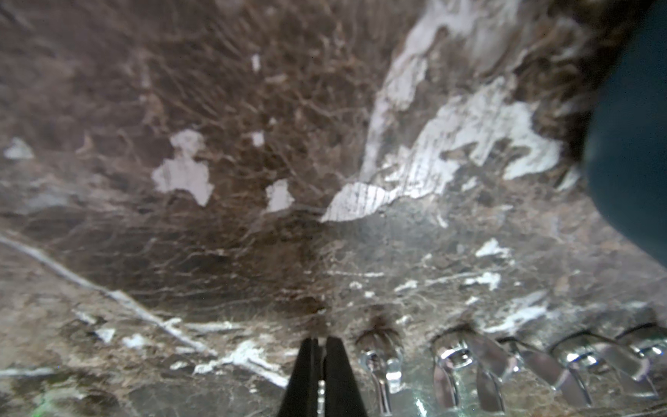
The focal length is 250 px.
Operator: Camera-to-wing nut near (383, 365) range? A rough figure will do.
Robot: ~112 mm
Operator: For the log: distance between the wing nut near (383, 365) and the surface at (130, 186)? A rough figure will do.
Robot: ~112 mm
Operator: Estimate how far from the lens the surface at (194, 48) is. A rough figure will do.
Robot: ~49 mm
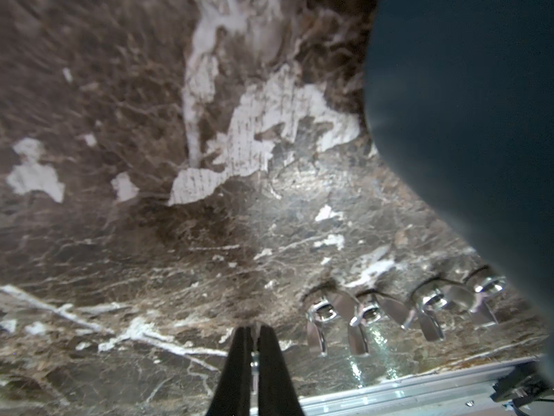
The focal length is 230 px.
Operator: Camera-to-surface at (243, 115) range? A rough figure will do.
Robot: ~68 mm
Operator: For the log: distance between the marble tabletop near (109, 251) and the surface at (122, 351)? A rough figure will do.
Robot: ~67 mm
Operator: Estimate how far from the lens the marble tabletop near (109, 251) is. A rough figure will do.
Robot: ~81 mm
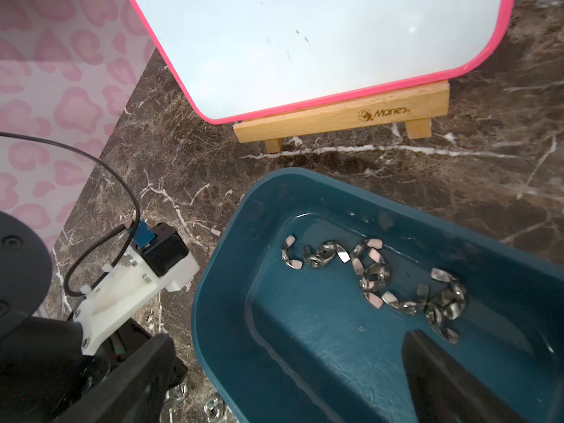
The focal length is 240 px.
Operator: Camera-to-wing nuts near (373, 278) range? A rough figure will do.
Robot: ~198 mm
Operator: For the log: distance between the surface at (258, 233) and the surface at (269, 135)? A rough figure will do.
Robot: ~94 mm
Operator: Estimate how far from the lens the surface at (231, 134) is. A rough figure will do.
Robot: ~348 mm
